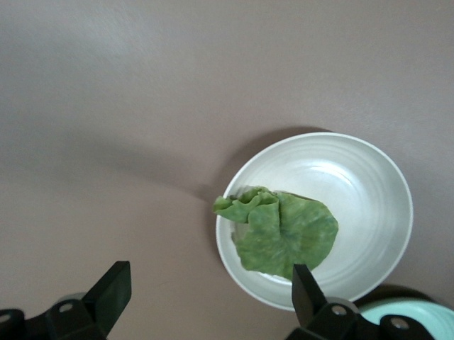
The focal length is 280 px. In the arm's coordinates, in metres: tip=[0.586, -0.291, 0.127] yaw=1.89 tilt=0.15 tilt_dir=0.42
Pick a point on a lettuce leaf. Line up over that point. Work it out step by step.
Lettuce leaf: at (294, 228)
Spot straight below the gripper: (216, 214)
Gap right in the picture ≈ 0.079 m
Gap up in the picture ≈ -0.025 m
Picture right, in the arm's axes = (cos(yaw), sin(yaw)) = (cos(1.89), sin(1.89)) = (-0.314, 0.949)
Picture up, in the arm's axes = (-sin(yaw), cos(yaw)) = (-0.949, -0.314)
Move = gap right × picture right + gap up × picture up = 0.079 × (-0.314, 0.949) + (-0.025) × (-0.949, -0.314) = (-0.001, 0.083) m
Target = tip + move = (0.586, -0.291) + (-0.001, 0.083) = (0.585, -0.208) m
Length of the move = √((-0.001)² + 0.083²) = 0.083 m
Already lined up (within 0.02 m)? 0.083 ≥ 0.02, so no
